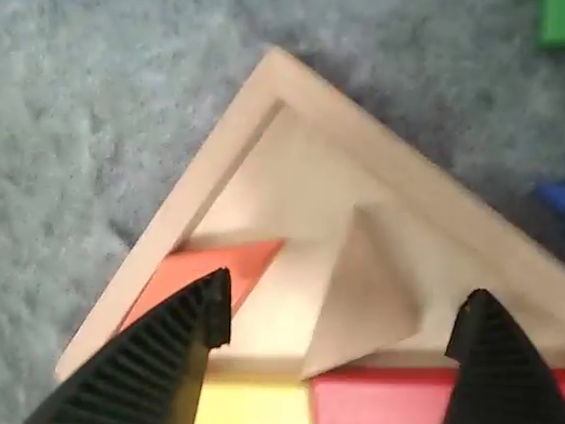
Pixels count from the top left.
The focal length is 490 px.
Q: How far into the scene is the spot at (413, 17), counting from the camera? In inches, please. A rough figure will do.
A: 5
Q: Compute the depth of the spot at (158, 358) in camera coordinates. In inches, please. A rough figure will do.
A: 4
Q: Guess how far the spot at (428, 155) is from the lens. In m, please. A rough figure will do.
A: 0.13
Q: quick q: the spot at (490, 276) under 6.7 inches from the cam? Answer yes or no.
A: yes
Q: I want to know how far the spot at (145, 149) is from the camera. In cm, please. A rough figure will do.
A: 16
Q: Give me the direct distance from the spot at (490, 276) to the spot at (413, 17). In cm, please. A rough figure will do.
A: 7
